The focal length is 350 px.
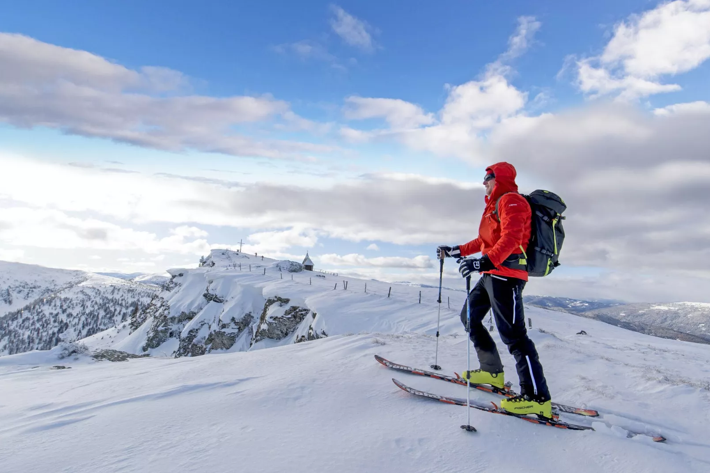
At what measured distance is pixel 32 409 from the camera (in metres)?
4.37

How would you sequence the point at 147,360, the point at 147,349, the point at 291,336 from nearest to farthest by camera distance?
1. the point at 147,360
2. the point at 291,336
3. the point at 147,349

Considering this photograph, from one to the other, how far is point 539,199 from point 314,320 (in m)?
20.5

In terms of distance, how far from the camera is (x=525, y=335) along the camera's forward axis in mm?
3971

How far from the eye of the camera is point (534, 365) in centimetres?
387

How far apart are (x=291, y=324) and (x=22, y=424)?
25.1 metres

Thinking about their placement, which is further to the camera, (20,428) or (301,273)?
(301,273)

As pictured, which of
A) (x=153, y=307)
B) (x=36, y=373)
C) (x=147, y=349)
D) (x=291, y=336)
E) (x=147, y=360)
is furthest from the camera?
(x=153, y=307)

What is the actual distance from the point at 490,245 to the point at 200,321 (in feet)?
137

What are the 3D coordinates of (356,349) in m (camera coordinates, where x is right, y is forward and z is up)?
(0.03, 6.58, -2.15)

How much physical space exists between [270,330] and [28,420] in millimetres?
25980

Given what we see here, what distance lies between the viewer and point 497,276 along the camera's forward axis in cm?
409

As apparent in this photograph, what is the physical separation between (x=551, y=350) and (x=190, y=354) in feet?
130

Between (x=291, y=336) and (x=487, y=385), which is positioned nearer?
(x=487, y=385)

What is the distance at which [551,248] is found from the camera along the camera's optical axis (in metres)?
4.08

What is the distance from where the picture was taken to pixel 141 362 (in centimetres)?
848

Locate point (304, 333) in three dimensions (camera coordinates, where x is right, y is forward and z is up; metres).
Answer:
(-3.65, 24.93, -6.96)

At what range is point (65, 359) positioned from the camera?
31.5 feet

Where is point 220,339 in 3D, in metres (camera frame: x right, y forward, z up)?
(-14.22, 36.71, -10.90)

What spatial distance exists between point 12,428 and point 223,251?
64.5 metres

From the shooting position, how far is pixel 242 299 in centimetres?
3808

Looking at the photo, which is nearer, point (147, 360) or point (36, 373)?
point (36, 373)

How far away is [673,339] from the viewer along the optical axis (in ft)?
56.9
